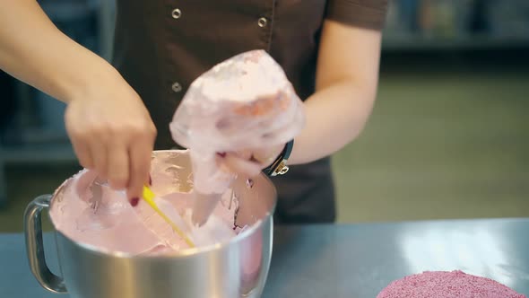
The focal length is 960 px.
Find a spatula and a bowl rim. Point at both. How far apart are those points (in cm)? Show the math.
Spatula: at (168, 220), depth: about 103.2 cm
Bowl rim: at (180, 251), depth: about 90.0 cm
Gap in the image plane: about 3.2 cm
Depth gap = 103.2 - 90.0 = 13.2 cm
Straight-line distance = sqrt(gap in the image plane^2 + depth gap^2) = sqrt(3.2^2 + 13.2^2) = 13.6 cm
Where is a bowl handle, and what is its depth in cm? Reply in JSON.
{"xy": [39, 246], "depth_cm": 103.5}
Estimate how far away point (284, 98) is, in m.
0.95
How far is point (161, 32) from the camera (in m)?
1.36
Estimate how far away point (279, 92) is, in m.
0.94
